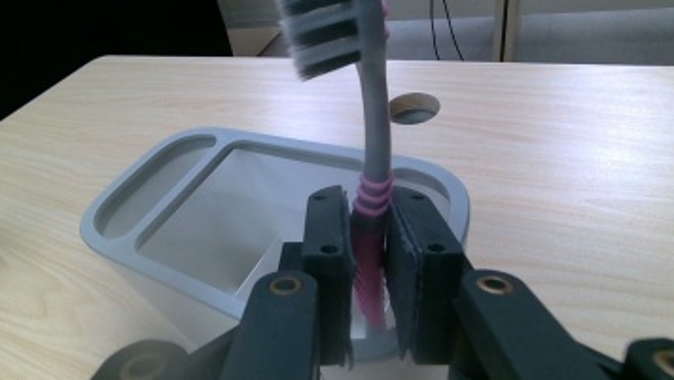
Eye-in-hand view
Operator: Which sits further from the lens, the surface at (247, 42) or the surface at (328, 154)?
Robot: It would be the surface at (247, 42).
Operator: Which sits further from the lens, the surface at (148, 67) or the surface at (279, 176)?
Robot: It would be the surface at (148, 67).
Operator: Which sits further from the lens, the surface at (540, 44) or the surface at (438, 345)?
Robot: It would be the surface at (540, 44).
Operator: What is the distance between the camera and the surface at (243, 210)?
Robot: Approximately 22.6 cm.
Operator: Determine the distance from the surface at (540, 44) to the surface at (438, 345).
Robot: It comes to 169.9 cm.
